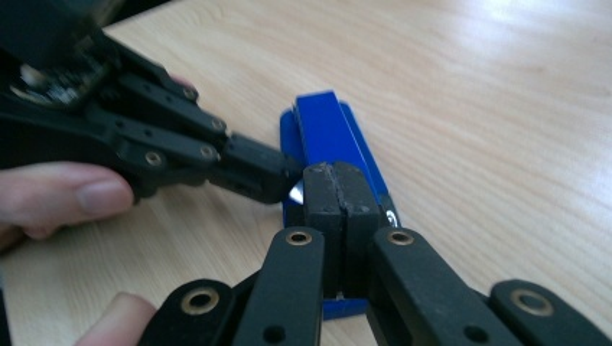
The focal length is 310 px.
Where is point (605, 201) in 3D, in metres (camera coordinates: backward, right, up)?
(-0.156, 0.150, -0.014)

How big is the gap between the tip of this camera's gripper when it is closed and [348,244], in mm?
37

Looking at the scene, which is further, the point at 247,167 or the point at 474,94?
the point at 474,94

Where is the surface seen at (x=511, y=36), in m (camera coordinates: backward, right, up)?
(-0.259, 0.172, 0.113)

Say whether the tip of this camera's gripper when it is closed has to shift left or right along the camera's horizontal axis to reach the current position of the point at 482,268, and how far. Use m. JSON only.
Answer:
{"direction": "right", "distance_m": 0.072}

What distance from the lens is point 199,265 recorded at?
0.521ft

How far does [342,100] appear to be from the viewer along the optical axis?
0.230 metres

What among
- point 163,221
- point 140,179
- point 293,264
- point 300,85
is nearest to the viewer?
point 293,264

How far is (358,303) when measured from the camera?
0.393 ft

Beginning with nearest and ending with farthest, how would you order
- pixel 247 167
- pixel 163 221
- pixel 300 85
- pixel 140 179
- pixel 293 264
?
pixel 293 264
pixel 140 179
pixel 247 167
pixel 163 221
pixel 300 85

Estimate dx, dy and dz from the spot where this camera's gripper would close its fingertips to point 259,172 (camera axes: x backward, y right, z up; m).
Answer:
(-0.033, -0.030, 0.007)

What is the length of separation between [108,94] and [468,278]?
0.174 metres

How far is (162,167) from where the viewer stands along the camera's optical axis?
122 mm

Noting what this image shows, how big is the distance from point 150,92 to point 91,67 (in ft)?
0.076

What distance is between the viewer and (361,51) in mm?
269

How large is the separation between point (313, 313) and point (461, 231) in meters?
0.129

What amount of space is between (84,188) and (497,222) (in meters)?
0.180

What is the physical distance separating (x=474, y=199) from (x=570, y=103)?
4.32 inches

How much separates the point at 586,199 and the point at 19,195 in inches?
9.52

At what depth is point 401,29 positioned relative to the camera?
0.285m

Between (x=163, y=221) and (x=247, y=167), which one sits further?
(x=163, y=221)

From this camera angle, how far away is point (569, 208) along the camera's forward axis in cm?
15.6

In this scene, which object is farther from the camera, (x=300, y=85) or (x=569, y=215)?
(x=300, y=85)

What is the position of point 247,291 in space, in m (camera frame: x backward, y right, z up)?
(-0.064, -0.012, -0.025)

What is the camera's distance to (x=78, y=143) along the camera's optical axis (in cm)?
10.6

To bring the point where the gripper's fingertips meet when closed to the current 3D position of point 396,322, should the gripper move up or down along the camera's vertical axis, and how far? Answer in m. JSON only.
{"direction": "down", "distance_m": 0.024}

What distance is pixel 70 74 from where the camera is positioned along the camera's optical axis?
0.112 m
